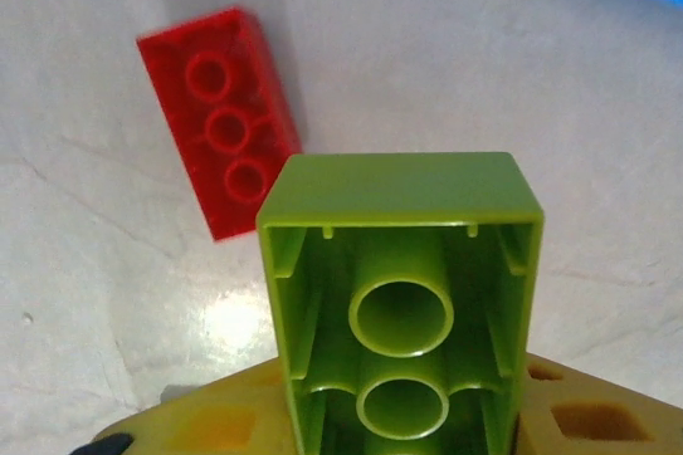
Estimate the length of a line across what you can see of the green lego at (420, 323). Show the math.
Real size ~ 3.3 cm
Edge pixels: (274, 323), (527, 323)
Size in pixels = 527 - 274 = 253 px
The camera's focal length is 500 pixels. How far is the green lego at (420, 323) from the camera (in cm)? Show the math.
Depth = focal length * real size / size in pixels = 500 * 3.3 / 253 = 6.5 cm
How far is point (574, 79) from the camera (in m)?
0.163
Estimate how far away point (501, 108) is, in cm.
16.5
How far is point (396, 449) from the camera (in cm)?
8.1
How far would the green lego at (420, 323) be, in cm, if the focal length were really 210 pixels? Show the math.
Depth = focal length * real size / size in pixels = 210 * 3.3 / 253 = 2.7 cm
